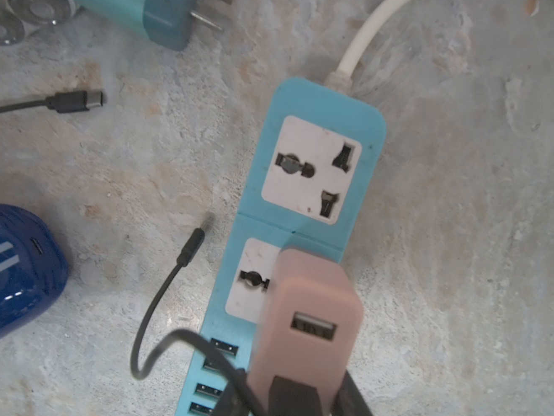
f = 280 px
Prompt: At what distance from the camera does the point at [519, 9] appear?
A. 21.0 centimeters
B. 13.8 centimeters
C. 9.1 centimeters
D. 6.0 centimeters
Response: B

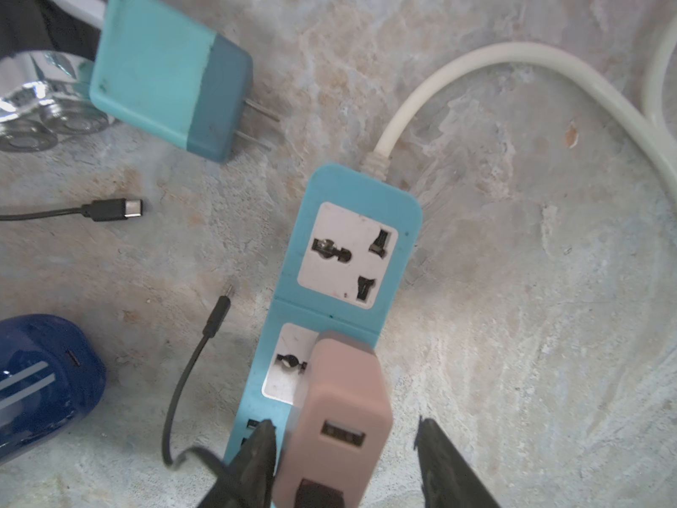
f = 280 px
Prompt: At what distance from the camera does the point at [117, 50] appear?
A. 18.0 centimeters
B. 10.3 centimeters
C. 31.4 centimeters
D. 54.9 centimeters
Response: B

